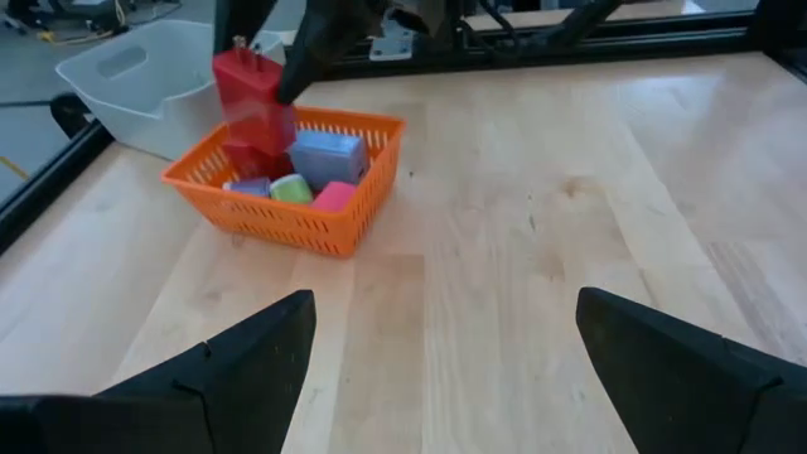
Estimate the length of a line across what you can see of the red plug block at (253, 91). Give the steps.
Real size ≈ 7.0 cm
Opposite edges: (241, 48), (270, 153)
Apparent size = sqrt((270 - 241)^2 + (153 - 48)^2) = 109 px
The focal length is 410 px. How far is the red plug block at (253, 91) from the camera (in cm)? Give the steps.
Distance from the camera = focal length * real size / apparent size = 410 * 7.0 / 109 = 26.3 cm
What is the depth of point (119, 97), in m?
0.441
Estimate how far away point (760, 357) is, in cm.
6.6
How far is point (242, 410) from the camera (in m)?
0.070
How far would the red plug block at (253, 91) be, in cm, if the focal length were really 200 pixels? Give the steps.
Distance from the camera = focal length * real size / apparent size = 200 * 7.0 / 109 = 12.8 cm
